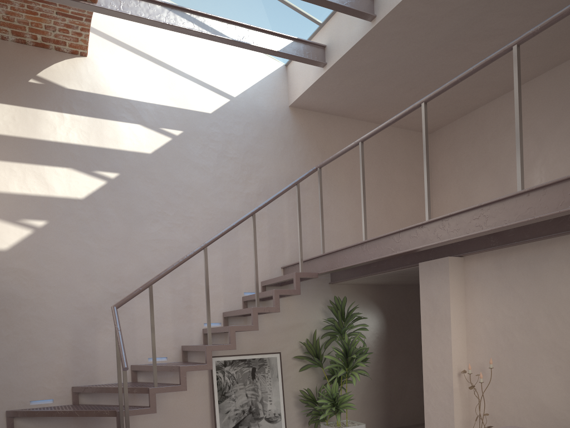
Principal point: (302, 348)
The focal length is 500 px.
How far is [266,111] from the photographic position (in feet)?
20.4

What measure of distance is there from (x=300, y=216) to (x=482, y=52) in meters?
2.57

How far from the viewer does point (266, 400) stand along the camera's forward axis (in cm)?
608

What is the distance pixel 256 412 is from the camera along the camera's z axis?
19.7ft

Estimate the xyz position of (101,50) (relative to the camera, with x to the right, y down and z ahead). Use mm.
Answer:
(-2118, -3143, 5329)

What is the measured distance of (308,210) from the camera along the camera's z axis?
6.51 meters

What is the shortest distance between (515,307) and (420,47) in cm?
297

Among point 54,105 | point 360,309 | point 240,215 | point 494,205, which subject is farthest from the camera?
point 360,309

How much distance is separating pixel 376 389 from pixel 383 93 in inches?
149

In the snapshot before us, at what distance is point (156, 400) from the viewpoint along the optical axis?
5.61m

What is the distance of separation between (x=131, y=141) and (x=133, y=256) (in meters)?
1.24

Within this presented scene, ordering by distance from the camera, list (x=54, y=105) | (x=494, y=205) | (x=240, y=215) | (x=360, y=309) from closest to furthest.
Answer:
(x=494, y=205) < (x=54, y=105) < (x=240, y=215) < (x=360, y=309)

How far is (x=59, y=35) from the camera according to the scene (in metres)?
4.98

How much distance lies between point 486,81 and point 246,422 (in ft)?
16.1

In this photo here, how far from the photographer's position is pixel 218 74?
5933mm

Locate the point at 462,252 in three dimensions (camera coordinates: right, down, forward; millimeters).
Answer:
(1473, -886, 4625)

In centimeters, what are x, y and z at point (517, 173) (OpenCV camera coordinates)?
(139, -113, 327)

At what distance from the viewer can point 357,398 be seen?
6.88 m

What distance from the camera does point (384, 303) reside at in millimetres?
7092

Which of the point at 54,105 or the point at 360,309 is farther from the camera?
the point at 360,309

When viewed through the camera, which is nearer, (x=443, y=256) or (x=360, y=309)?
(x=443, y=256)

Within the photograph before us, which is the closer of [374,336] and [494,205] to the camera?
[494,205]

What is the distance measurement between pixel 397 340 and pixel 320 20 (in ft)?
13.2
